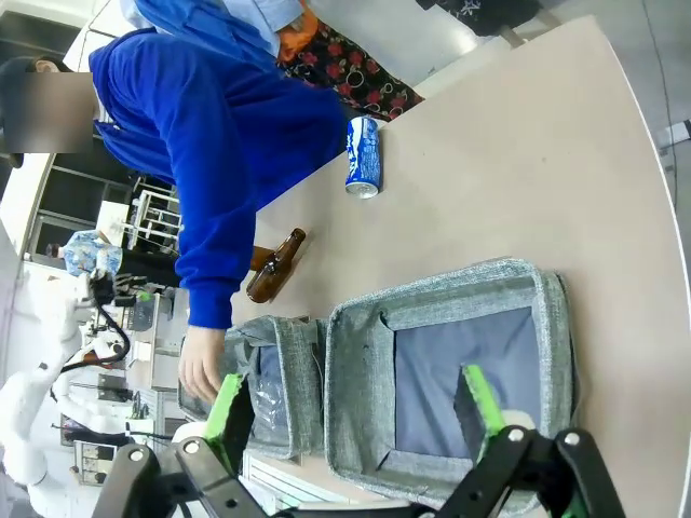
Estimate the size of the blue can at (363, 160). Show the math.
True size ≈ 13.3 cm
Edges: (363, 117), (363, 198)
Size in pixels = 198 − 117 = 81 px
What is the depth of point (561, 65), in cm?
37.1
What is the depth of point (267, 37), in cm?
97.9
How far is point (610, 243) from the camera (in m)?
0.31
